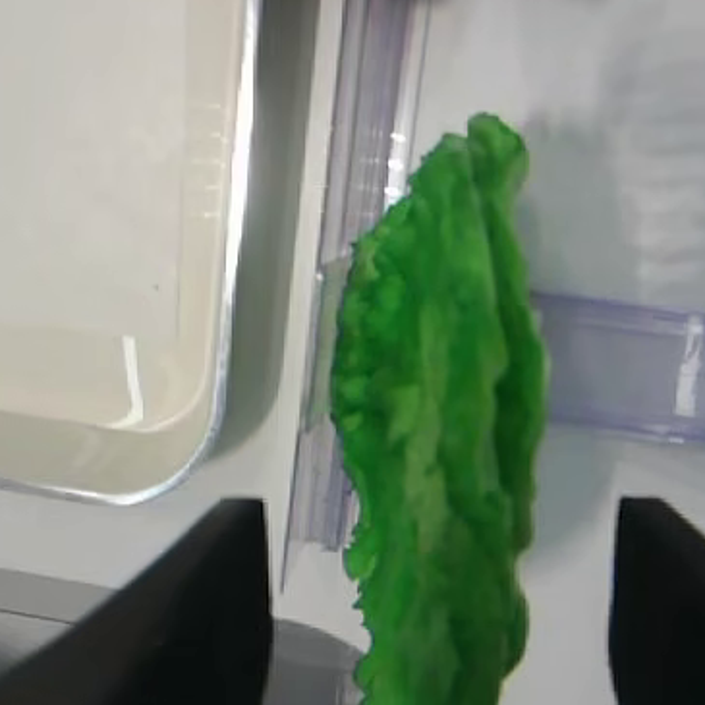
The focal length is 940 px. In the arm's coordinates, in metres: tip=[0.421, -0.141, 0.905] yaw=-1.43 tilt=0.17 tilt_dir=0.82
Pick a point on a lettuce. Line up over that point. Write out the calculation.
Lettuce: at (443, 493)
Going straight down, the gripper lands at: (462, 459)
Error right in the picture ≈ -0.004 m
Error up in the picture ≈ -0.007 m
Picture right, in the arm's axes = (cos(yaw), sin(yaw)) = (cos(-1.43), sin(-1.43)) = (0.140, -0.990)
Picture up, in the arm's axes = (-sin(yaw), cos(yaw)) = (0.990, 0.140)
Move = error right × picture right + error up × picture up = -0.004 × (0.140, -0.990) + (-0.007) × (0.990, 0.140) = (-0.007, 0.003) m
New position = tip + move = (0.421, -0.141) + (-0.007, 0.003) = (0.414, -0.138) m
Distance to move = √((-0.007)² + 0.003²) = 0.008 m
Lined up to begin with (within 0.02 m)? 0.008 < 0.02, so yes
